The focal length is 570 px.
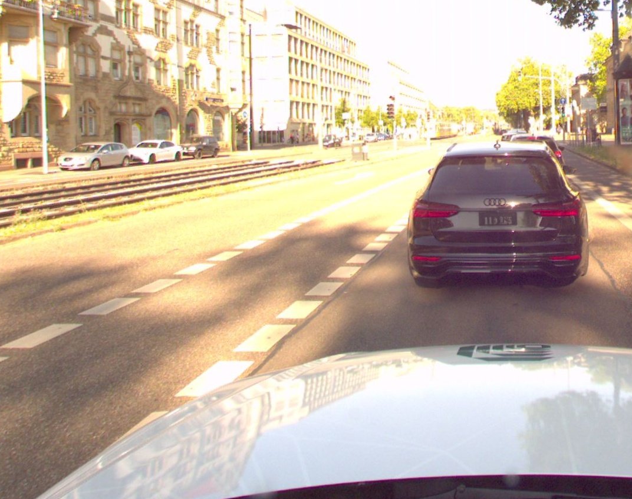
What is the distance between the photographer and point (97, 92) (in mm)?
41574

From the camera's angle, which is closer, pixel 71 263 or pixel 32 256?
pixel 71 263

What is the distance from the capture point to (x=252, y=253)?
809cm

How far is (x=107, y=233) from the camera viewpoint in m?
10.4

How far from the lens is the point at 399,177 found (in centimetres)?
1904

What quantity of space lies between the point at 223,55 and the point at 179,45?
694 cm

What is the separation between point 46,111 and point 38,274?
3307 cm

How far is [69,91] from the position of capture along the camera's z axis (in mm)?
39016

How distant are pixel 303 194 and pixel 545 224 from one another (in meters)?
10.3

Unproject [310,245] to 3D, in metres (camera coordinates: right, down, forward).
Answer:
(0.02, -0.08, 8.36)

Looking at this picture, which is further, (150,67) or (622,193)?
(150,67)

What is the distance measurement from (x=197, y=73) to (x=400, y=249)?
1900 inches

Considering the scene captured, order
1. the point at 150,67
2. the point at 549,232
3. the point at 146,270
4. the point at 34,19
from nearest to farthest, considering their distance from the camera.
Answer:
1. the point at 549,232
2. the point at 146,270
3. the point at 34,19
4. the point at 150,67

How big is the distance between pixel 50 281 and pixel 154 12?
145 feet

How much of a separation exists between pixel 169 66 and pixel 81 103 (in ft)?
31.8

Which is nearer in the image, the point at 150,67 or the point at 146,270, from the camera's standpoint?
the point at 146,270

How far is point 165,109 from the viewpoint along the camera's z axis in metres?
48.5

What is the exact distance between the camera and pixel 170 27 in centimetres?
4802

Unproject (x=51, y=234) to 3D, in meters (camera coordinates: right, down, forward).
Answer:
(-3.72, -0.36, 10.41)

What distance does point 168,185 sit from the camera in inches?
848

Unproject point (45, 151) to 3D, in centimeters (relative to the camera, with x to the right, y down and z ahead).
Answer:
(-1269, -519, 3360)

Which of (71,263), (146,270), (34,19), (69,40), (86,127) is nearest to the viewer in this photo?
(146,270)

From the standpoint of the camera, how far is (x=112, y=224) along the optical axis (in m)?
11.4
